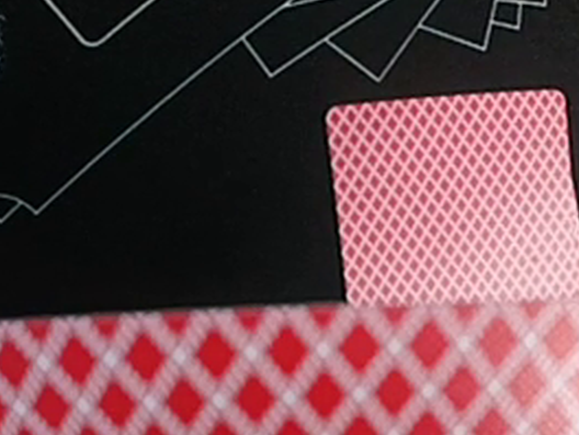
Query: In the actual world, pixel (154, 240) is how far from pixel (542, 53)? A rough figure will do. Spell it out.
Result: Eleven centimetres
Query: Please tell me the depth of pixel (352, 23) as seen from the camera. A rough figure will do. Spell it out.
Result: Eighteen centimetres
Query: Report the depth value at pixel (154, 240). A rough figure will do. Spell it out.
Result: Eighteen centimetres
